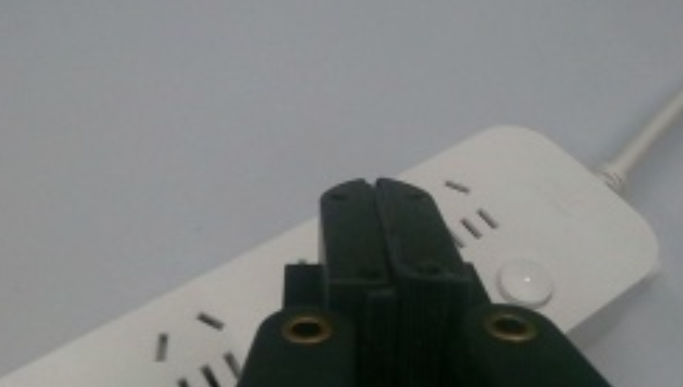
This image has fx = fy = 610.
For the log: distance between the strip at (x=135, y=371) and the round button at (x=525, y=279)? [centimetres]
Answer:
10.5 cm.
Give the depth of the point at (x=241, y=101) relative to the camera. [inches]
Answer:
10.1 in.
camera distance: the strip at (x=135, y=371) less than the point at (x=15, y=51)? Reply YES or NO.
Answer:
YES.
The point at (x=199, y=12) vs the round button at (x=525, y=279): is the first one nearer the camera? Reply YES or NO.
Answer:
NO.
